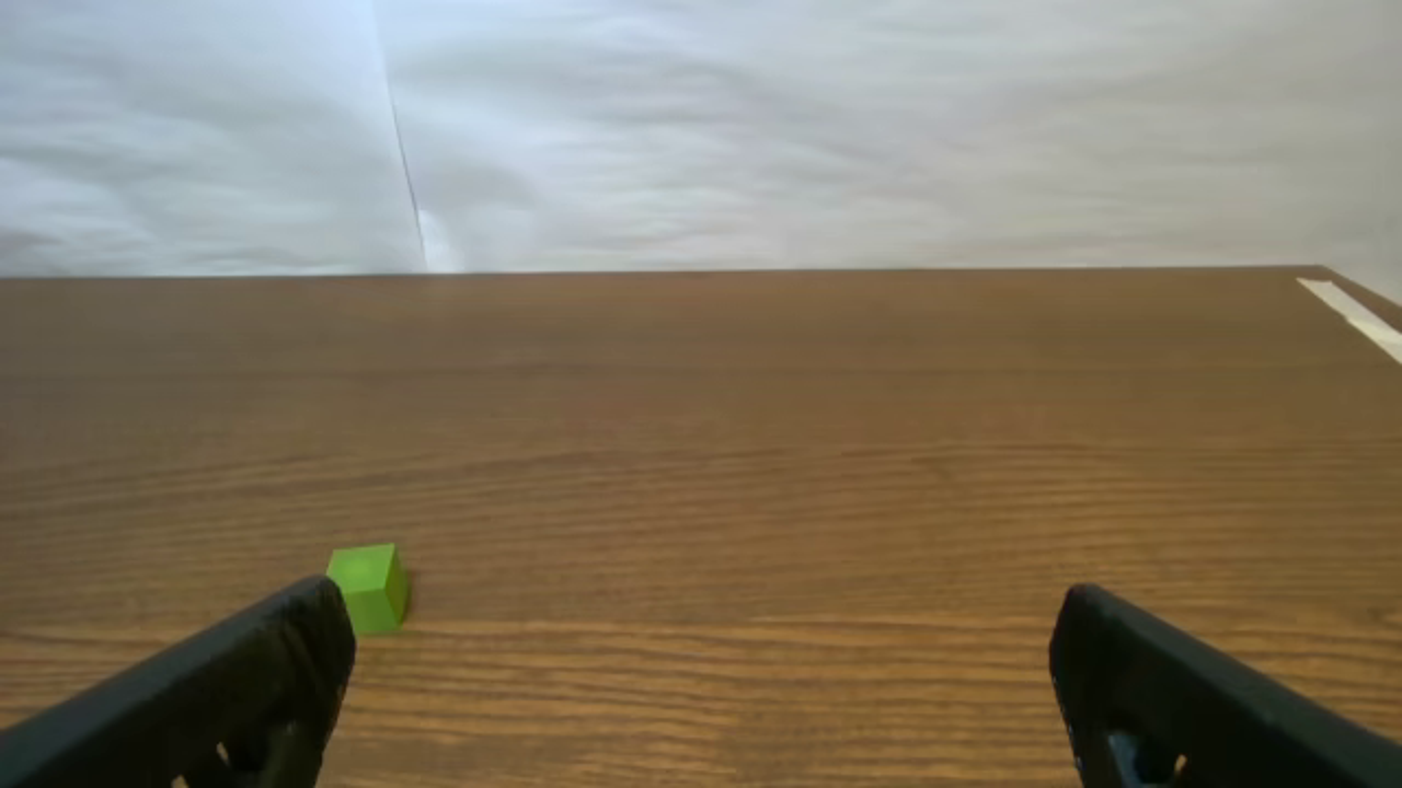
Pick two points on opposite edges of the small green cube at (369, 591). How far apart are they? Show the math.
Real span ≈ 3.6 cm
Opposite edges: (363, 548), (376, 632)
Apparent span = sqrt((376 - 363)^2 + (632 - 548)^2) = 85 px
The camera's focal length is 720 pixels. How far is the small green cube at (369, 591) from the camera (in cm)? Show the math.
Distance = focal length * real span / apparent span = 720 * 3.6 / 85 = 30.5 cm
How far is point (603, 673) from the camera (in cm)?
28.8
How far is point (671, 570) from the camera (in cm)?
33.5
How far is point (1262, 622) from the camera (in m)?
0.31
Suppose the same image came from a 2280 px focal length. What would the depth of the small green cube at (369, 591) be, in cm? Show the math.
Distance = focal length * real span / apparent span = 2280 * 3.6 / 85 = 96.6 cm
